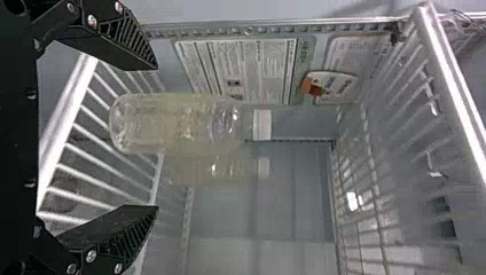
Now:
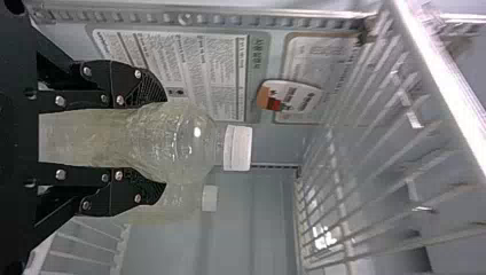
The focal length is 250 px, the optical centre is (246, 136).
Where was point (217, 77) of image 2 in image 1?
[269, 70]
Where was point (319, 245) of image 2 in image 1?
[352, 207]
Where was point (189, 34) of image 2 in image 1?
[250, 40]
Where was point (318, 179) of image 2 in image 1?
[352, 151]
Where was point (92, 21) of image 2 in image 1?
[177, 36]
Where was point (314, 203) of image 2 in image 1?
[348, 172]
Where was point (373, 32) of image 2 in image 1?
[404, 34]
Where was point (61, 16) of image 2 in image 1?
[155, 34]
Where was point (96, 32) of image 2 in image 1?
[178, 43]
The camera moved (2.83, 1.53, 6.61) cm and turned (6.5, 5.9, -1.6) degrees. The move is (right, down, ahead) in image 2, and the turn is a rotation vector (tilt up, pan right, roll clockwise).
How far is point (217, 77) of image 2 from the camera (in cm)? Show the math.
In image 1: (269, 70)
Lens distortion: small
Corrected for the turn = (269, 70) rotated by (-6.5, -5.9, 1.6) degrees = (244, 100)
Disparity in x = 244 − 217 = 27 px
Pixels from centre = 244 − 246 = -2 px
Depth = (focal length × move right − pixels from centre × move ahead) / disparity = (250 × 2.83 − (-2) × 6.61) / 27 = (707.5 − (-13.22)) / 27 = 720.72 / 27 = 26.7 cm
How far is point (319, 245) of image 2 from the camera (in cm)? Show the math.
In image 1: (352, 207)
Lens distortion: small
Corrected for the turn = (352, 207) rotated by (-6.5, -5.9, 1.6) degrees = (324, 238)
Disparity in y = 238 − 245 = -7 px, too small to triangulate
Depth ≈ 30.9 cm
